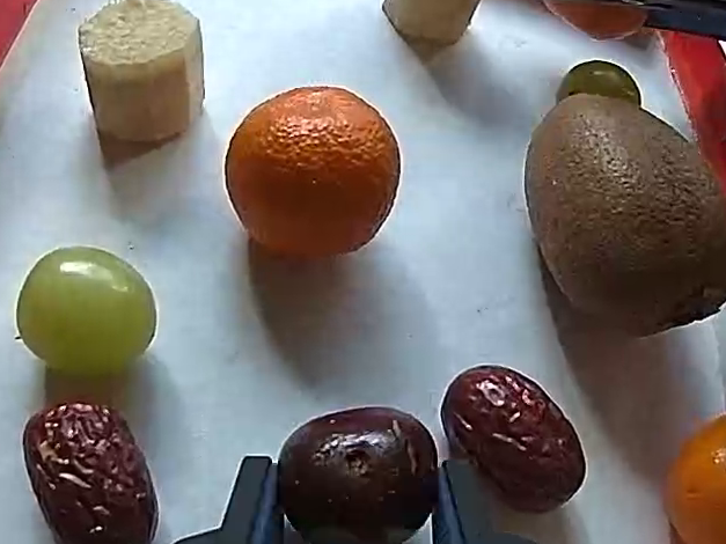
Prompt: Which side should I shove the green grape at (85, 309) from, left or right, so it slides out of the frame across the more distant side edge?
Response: Left

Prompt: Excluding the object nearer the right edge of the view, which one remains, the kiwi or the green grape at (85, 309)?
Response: The green grape

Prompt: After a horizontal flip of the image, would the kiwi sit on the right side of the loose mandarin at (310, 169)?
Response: No

